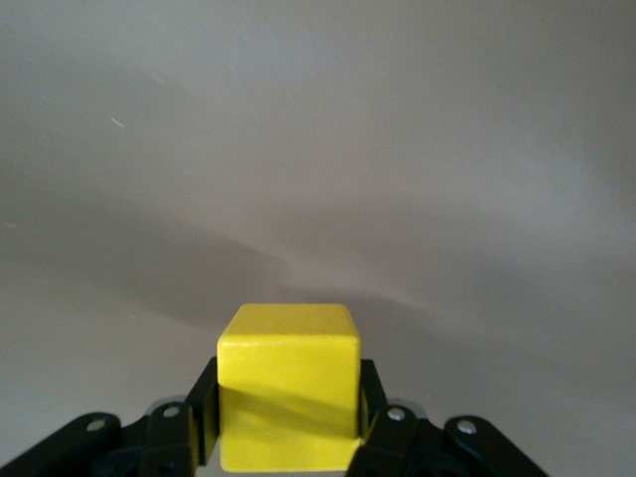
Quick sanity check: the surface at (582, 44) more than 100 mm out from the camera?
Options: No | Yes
Yes

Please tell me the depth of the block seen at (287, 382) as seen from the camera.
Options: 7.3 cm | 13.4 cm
13.4 cm

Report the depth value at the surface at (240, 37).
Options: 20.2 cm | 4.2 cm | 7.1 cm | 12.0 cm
20.2 cm

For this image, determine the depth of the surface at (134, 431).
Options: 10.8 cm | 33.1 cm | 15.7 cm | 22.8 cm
10.8 cm

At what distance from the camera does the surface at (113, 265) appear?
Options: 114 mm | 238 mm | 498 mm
238 mm

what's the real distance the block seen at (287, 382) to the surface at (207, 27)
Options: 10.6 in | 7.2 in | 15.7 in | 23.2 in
7.2 in

